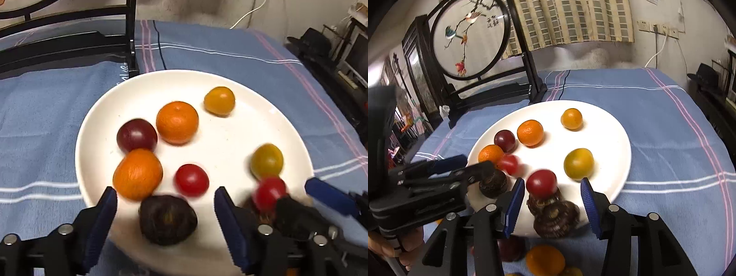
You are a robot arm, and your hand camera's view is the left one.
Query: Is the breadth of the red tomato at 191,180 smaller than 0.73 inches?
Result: Nope.
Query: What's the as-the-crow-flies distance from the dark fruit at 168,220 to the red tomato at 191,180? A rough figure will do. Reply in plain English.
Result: Straight-line distance, the dark fruit at 168,220 to the red tomato at 191,180: 4 centimetres.
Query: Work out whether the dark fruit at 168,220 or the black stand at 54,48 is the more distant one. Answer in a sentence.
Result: Depth comparison of the dark fruit at 168,220 and the black stand at 54,48: the farther is the black stand.
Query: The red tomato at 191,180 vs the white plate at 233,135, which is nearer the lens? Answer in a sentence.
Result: From the camera's viewpoint, the closer of the red tomato at 191,180 and the white plate at 233,135 is the red tomato.
